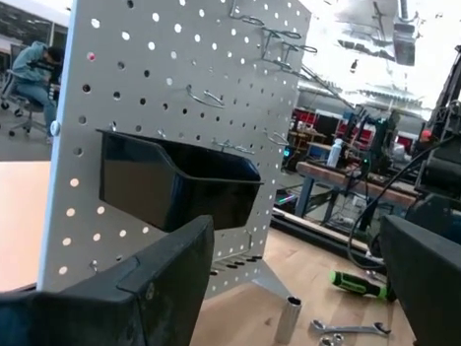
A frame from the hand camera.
(1) how far till the fingertips are even with the peg board at pixel (181, 103)
a. 6.0 inches b. 9.5 inches
Solution: b
(2) Is the gripper currently to the right of the peg board at pixel (181, 103), so that it must move left?
a. Yes b. No
Solution: a
(3) Do the fingers need to come up or go down in the wrist cam's view to aim at the peg board at pixel (181, 103)?
a. down b. up
Solution: b
